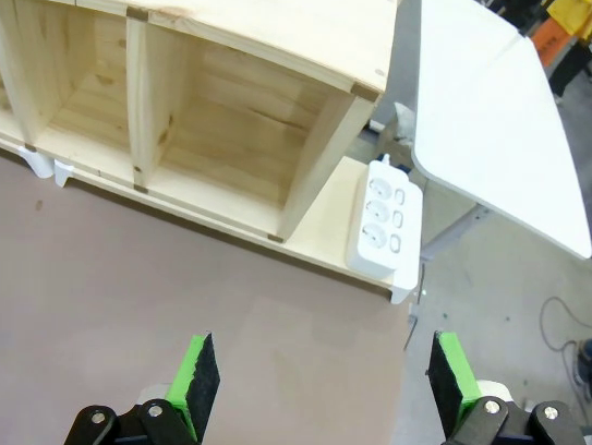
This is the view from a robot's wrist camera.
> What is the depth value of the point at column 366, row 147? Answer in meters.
2.058 m
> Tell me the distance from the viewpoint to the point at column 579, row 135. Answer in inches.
124.5 in
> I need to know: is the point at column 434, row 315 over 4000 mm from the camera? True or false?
false
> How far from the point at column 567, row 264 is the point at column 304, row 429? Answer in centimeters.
244.3 cm
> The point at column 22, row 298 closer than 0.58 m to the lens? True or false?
true
